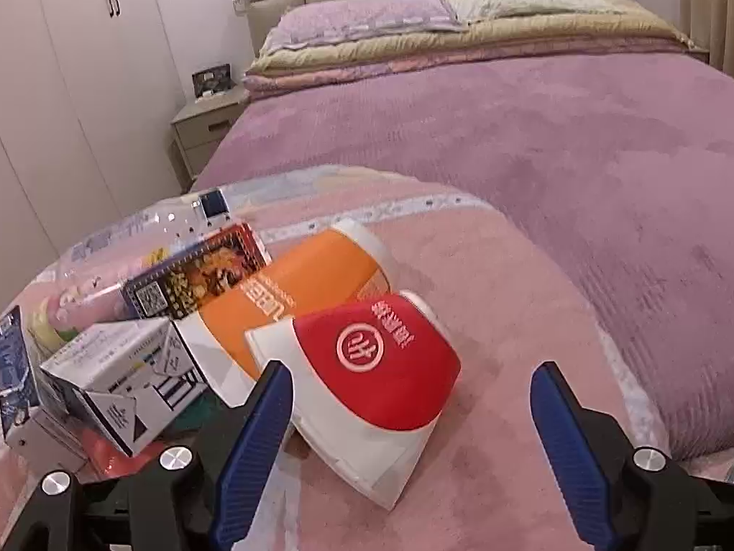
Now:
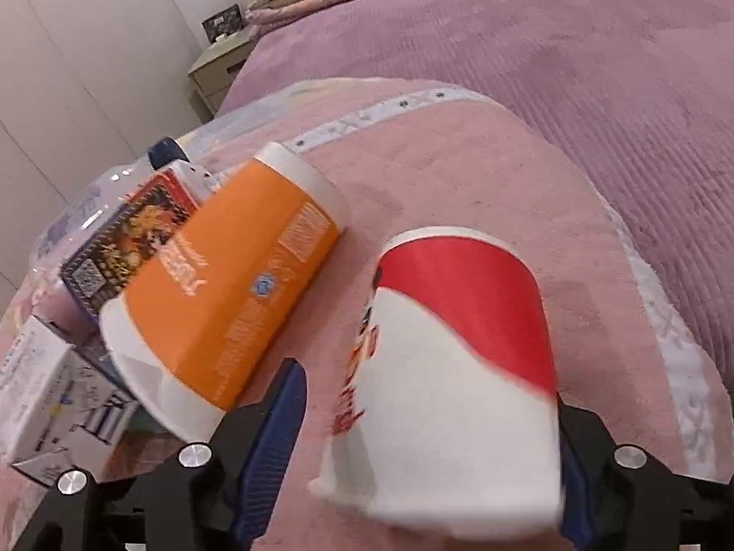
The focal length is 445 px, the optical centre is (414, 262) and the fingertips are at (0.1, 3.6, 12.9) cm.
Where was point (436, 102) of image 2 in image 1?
[455, 206]
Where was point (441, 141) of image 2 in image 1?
[461, 237]
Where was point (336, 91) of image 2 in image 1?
[362, 181]
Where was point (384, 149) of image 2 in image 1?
[416, 237]
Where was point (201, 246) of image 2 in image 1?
[288, 289]
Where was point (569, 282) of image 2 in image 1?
[558, 346]
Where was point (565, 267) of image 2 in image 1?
[554, 338]
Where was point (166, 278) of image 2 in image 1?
[254, 310]
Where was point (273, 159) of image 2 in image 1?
[351, 231]
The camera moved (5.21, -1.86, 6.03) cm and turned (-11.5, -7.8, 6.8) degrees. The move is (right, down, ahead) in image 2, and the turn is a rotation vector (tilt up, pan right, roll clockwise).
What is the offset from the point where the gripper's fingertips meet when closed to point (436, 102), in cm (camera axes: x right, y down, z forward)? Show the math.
Match in image 1: (455, 206)
Lens distortion: small
Without the rotation = (455, 206) rotated by (11.5, 7.8, -6.8) degrees = (508, 101)
Disparity in x = 508 − 436 = 72 px
Pixels from centre = 508 − 414 = 94 px
Depth = (focal length × move right − pixels from centre × move ahead) ÷ disparity = (445 × 5.21 − 94 × 6.03) ÷ 72 = (2318.45 − 566.82) ÷ 72 = 1751.63 ÷ 72 = 24.3 cm
Right of the camera ≈ 1.2 cm
Down from the camera ≈ -9.1 cm
Offset = (right, down, depth) − fingertips = (1.2, -9.1, 24.3) − (0.1, 3.6, 12.9) = (1.1, -12.7, 11.4) cm
Between the fingers? no
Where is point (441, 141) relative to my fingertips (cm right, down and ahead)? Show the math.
Match in image 1: (461, 237)
Lens distortion: small
Without the rotation = (461, 237) rotated by (11.5, 7.8, -6.8) degrees = (517, 134)
Disparity in x = 517 − 441 = 76 px
Pixels from centre = 517 − 414 = 103 px
Depth = (focal length × move right − pixels from centre × move ahead) ÷ disparity = (445 × 5.21 − 103 × 6.03) ÷ 76 = (2318.45 − 621.09) ÷ 76 = 1697.36 ÷ 76 = 22.3 cm
Right of the camera = (x − centre x) × depth ÷ focal length = (441 − 414) × 22.3 ÷ 445 = 1.4 cm
Down from the camera = (y − centre y) × depth ÷ focal length = (141 − 262) × 22.3 ÷ 445 = -6.1 cm
Offset = (right, down, depth) − fingertips = (1.4, -6.1, 22.3) − (0.1, 3.6, 12.9) = (1.3, -9.7, 9.4) cm
Between the fingers? no
